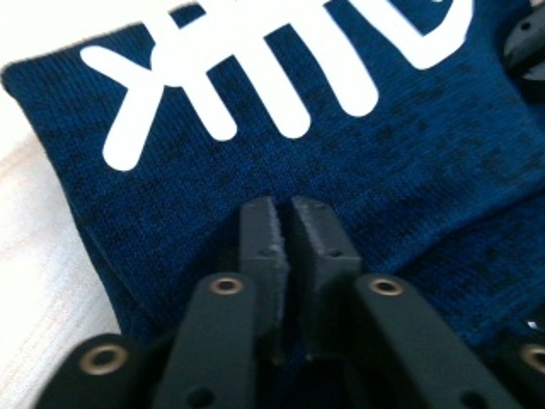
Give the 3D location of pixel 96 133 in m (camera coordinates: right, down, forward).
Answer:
(-0.047, -0.019, 0.095)

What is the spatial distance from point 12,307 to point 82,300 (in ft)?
0.072

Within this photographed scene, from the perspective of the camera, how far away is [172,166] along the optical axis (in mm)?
99

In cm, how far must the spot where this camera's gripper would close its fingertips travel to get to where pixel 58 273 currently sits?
7.7

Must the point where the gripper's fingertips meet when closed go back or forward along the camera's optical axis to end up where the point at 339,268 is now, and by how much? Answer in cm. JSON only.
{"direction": "back", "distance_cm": 3.7}

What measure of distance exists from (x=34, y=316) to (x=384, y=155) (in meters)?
0.122

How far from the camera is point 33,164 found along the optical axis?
0.431 feet

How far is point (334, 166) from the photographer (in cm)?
11.0

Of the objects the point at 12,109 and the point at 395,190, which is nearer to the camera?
the point at 395,190

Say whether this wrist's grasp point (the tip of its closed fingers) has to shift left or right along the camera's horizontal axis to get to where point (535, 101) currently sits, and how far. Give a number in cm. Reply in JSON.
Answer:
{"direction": "right", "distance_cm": 9.5}

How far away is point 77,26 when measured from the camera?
15.4 cm

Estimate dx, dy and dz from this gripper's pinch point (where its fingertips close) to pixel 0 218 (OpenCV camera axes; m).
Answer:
(-0.098, -0.002, 0.009)

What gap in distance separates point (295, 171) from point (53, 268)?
3.46 inches

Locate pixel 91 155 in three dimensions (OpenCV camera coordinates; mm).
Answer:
(-48, -13, 95)

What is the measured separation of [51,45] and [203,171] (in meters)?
0.106

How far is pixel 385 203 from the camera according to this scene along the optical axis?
10.9cm

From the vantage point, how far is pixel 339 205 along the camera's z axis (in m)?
0.106

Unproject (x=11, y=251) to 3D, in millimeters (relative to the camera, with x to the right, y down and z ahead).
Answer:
(-89, 16, 120)

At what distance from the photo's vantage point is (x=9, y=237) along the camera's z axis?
12.2 cm

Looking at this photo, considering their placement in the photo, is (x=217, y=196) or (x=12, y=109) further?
(x=12, y=109)

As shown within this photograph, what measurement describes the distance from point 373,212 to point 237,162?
41mm

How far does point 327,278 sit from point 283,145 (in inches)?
1.80

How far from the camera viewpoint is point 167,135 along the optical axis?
0.329ft

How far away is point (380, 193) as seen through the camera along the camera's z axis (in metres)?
0.110

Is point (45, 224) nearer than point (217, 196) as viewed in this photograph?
No
